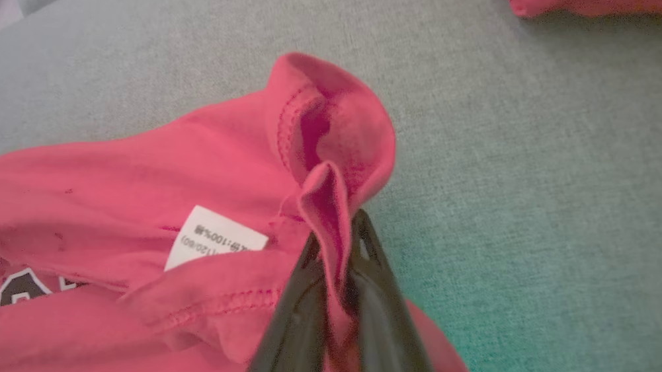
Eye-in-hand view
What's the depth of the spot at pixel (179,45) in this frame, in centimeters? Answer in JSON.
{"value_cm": 21.5}

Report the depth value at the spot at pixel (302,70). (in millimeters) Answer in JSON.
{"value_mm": 94}

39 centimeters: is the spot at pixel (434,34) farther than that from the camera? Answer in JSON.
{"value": false}

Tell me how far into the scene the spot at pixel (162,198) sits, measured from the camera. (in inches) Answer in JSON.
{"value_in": 5.9}

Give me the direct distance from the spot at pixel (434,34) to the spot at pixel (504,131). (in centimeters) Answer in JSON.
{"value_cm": 6.6}

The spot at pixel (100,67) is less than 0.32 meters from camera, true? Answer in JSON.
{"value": true}

